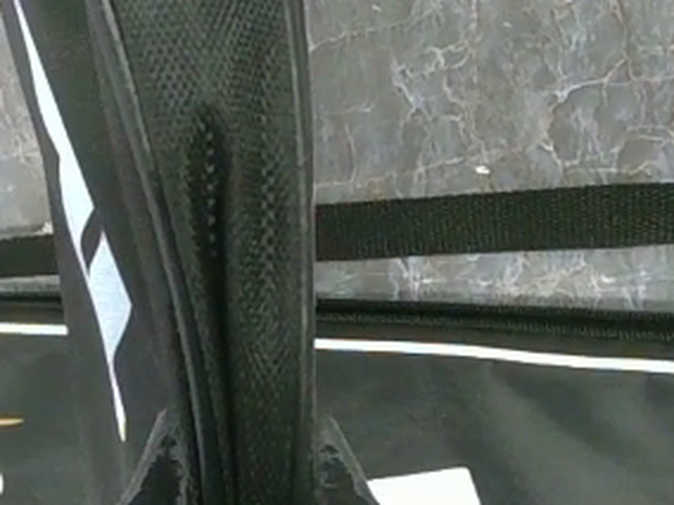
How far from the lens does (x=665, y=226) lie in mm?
302

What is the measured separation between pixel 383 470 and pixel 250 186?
26.0 cm

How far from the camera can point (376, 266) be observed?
33.5 cm

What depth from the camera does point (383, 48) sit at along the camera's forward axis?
31.5cm

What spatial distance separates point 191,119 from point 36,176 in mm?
286

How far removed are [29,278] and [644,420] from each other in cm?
21.8

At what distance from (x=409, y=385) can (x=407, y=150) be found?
74 mm

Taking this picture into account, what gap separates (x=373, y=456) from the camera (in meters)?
0.339

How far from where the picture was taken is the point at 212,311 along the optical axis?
0.094 meters

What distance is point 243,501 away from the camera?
0.332ft

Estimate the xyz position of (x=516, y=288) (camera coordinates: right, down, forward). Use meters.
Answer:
(0.055, 0.012, 0.323)

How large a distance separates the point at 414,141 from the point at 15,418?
18.3 cm

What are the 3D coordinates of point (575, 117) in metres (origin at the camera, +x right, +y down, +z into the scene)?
(0.068, -0.039, 0.305)

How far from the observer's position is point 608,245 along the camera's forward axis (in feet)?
1.012

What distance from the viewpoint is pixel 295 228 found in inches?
3.72

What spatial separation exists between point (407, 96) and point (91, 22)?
0.755ft

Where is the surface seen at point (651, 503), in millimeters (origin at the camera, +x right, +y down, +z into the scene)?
(95, 77, 315)

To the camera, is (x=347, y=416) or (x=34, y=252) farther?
(x=34, y=252)

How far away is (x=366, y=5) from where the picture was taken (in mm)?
314
